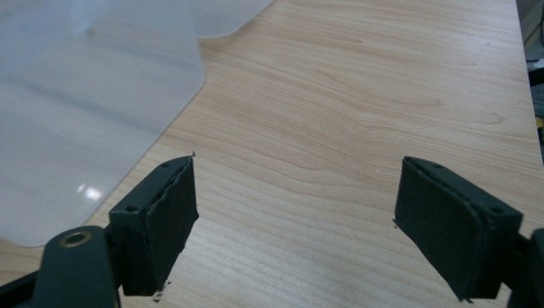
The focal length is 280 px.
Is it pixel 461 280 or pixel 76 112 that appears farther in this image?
pixel 76 112

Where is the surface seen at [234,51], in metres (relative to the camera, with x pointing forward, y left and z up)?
(0.260, 0.035, 0.095)

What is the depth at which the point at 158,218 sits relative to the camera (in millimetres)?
70

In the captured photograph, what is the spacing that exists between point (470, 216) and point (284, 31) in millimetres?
255

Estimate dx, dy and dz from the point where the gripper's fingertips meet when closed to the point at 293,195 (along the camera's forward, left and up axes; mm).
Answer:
(56, -4, -19)

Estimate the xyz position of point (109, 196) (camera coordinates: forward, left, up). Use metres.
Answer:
(0.171, 0.100, -0.027)

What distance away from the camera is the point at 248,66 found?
24.6 centimetres

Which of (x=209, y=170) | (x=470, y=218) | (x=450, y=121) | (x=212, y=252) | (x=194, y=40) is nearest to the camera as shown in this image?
(x=470, y=218)

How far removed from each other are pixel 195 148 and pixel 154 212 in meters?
0.127

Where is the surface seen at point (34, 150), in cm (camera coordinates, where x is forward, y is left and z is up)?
(19.4, 16.6, 0.2)

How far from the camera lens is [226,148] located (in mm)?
191

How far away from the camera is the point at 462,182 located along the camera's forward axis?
0.247ft

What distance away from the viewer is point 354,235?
15.3 centimetres

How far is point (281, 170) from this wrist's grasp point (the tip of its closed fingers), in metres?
0.067

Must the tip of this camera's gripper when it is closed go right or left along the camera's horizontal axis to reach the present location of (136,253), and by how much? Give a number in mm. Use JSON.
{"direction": "left", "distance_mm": 41}

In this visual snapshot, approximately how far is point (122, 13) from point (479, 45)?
36.7cm

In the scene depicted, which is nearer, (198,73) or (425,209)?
(425,209)

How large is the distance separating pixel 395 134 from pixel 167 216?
17.0 centimetres

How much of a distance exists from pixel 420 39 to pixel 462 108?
0.095m

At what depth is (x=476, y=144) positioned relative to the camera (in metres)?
0.189

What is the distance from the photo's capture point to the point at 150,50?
0.264m

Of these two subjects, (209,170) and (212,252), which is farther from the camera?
(209,170)

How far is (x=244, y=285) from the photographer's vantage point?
0.456 feet

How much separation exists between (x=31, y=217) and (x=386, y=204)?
0.689ft

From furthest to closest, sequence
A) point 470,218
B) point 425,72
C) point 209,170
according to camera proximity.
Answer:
point 425,72, point 209,170, point 470,218

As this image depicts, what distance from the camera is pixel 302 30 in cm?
27.9

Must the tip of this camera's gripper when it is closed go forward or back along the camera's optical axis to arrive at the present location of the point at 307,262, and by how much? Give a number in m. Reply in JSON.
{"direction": "forward", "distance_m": 0.033}
